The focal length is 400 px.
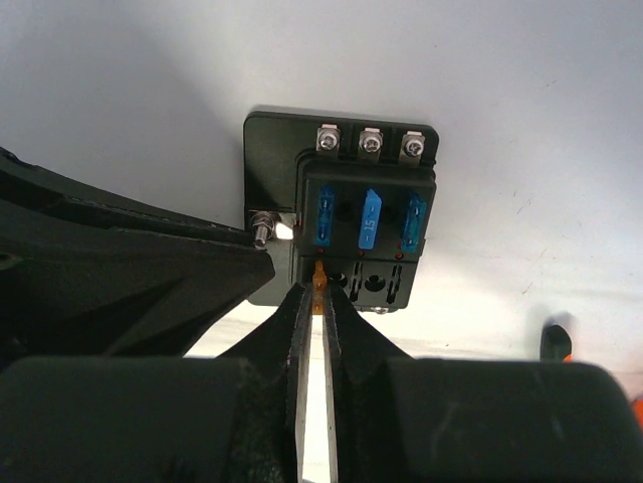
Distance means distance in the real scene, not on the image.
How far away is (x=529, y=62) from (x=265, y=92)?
9.0 centimetres

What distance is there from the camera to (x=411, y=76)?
0.133 m

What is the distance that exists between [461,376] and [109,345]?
0.111 metres

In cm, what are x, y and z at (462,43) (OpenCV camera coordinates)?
(4.5, -6.5, 12.8)

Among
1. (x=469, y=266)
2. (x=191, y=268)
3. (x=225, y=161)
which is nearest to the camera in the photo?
(x=191, y=268)

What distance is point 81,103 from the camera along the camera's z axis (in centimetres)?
13.8

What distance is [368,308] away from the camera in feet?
0.528

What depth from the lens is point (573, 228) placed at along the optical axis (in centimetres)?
16.3

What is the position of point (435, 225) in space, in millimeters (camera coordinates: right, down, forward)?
(46, -7, 163)

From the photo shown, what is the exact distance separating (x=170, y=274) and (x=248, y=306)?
7.0 cm

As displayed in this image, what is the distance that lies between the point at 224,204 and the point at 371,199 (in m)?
0.062

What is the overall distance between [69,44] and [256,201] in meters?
0.080

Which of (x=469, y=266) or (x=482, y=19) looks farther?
(x=469, y=266)

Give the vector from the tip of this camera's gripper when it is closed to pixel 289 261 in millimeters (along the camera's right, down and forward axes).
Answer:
(-9, -11, 18)

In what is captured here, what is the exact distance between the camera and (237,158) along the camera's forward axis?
14.8 centimetres

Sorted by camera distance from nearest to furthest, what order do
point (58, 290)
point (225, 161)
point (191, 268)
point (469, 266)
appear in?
point (58, 290), point (191, 268), point (225, 161), point (469, 266)

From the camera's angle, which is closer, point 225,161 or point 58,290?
point 58,290

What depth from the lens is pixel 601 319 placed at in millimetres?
189

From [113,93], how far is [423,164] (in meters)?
0.112

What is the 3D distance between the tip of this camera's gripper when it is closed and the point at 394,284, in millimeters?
33

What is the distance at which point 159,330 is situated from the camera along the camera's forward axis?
0.127 metres

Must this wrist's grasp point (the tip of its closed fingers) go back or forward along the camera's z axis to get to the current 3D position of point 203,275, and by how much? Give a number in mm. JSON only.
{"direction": "back", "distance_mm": 22}

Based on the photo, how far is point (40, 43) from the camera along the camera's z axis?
12.8 centimetres

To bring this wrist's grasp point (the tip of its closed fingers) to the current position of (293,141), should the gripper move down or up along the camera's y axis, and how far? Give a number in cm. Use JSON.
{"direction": "up", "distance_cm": 5.4}

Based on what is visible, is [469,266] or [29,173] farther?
[469,266]

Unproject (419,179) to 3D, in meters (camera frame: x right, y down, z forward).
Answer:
(0.032, -0.022, 0.134)

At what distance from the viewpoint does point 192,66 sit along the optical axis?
0.132 metres
